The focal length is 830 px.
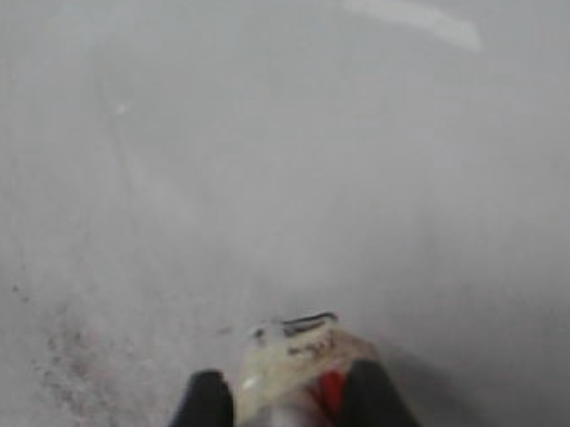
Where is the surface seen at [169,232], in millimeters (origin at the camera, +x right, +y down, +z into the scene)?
(-32, 5, 230)

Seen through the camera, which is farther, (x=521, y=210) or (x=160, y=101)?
(x=160, y=101)

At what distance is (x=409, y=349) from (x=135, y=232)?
0.093 meters

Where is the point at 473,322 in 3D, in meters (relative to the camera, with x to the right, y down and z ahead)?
(0.039, 0.023, 0.173)

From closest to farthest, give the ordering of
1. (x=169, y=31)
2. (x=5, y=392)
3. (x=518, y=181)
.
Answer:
(x=518, y=181)
(x=169, y=31)
(x=5, y=392)

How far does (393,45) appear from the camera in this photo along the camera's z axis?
175mm

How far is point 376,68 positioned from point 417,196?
0.094 ft

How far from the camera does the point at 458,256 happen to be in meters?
0.173

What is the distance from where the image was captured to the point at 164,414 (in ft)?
0.801

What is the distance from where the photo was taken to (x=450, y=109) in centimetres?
16.9

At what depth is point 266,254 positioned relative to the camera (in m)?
0.208

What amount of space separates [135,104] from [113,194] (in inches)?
1.16

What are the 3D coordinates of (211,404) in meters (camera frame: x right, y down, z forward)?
(-0.009, 0.023, 0.101)

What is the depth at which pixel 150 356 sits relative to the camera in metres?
0.245

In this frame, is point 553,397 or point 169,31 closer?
point 553,397

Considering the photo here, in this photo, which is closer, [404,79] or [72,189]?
[404,79]

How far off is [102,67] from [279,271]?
0.082 metres

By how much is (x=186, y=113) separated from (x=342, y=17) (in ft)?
0.182

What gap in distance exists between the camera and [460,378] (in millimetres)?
178

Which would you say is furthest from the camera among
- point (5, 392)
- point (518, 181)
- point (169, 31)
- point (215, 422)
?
point (5, 392)

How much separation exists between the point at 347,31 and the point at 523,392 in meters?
0.084

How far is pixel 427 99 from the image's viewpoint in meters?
0.171

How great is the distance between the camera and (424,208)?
17.6 cm
